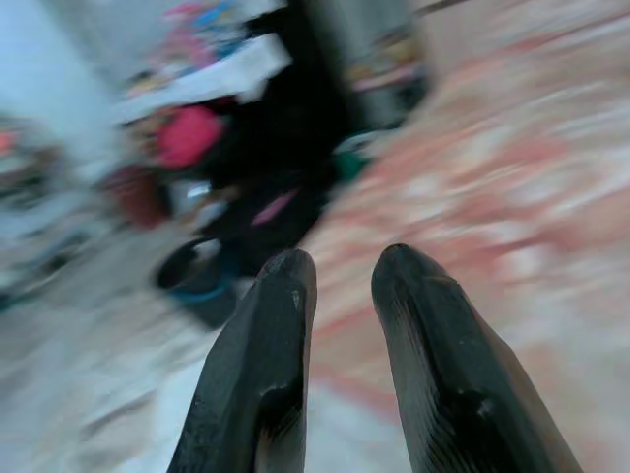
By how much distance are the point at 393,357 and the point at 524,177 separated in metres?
0.269

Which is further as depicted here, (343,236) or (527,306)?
(343,236)

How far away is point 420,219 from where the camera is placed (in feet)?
1.041

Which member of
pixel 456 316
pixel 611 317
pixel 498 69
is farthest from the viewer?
pixel 498 69

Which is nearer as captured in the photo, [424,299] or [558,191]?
[424,299]

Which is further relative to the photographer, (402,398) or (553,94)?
(553,94)

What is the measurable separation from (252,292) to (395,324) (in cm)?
3.0

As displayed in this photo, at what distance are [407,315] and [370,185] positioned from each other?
33.1 cm

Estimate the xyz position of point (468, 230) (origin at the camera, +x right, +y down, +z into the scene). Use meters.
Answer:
(0.107, -0.004, 0.284)

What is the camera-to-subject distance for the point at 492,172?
1.070 feet

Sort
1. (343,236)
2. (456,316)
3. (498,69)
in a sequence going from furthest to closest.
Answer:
(498,69) → (343,236) → (456,316)

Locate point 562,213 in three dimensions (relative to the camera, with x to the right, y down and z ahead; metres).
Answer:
(0.161, -0.015, 0.260)

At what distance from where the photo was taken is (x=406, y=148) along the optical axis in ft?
1.406

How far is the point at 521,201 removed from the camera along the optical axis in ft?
0.933

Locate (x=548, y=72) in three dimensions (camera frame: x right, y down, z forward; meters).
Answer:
(0.256, -0.181, 0.437)

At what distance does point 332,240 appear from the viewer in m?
0.347

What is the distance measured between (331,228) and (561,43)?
0.387 m

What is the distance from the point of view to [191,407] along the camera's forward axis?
6.1cm

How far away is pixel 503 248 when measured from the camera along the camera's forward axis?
25.6cm

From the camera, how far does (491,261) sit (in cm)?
25.2

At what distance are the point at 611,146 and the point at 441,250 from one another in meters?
0.152

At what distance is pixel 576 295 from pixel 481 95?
323mm

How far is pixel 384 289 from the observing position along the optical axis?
0.292 ft
